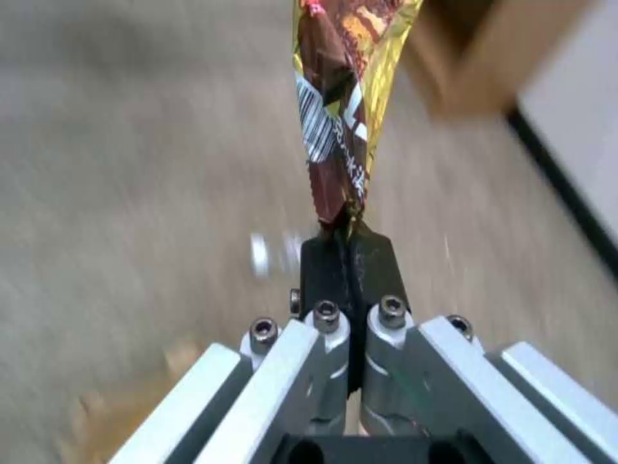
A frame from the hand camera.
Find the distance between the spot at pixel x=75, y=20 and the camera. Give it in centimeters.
56.7 centimetres
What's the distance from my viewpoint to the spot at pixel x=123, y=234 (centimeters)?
42.7 centimetres
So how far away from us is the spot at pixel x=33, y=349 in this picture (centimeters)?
34.0 centimetres
